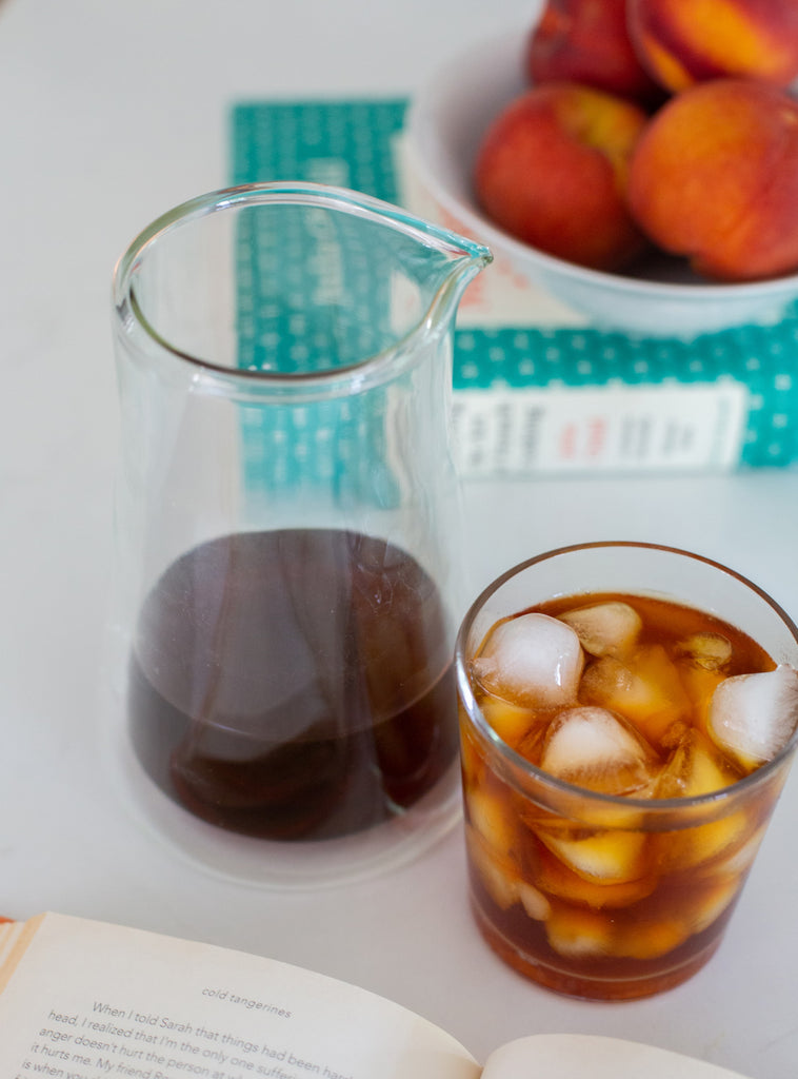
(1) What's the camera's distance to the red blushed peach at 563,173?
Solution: 62 centimeters, roughly.
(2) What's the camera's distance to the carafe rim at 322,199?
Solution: 47 centimeters, roughly.
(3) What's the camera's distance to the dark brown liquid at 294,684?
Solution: 46 centimeters, roughly.
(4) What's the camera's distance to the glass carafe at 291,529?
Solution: 47 centimeters, roughly.
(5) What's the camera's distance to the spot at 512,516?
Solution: 62 centimeters, roughly.
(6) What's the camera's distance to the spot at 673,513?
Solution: 62 centimeters, roughly.
